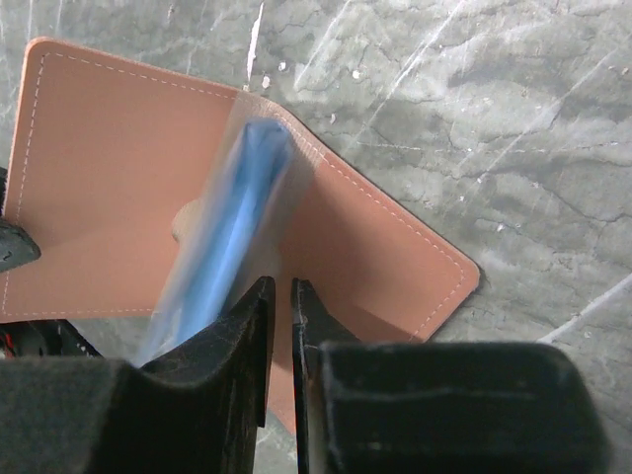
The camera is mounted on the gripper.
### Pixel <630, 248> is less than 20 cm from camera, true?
Yes.

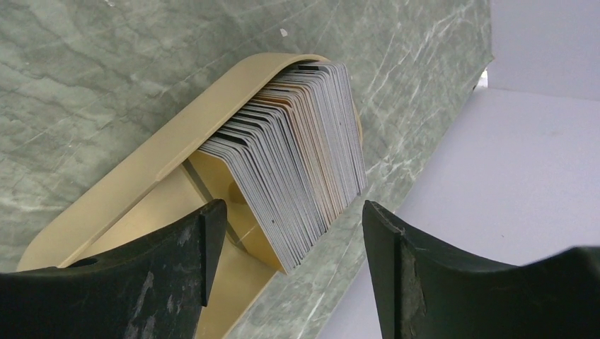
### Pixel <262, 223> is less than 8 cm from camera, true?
No.

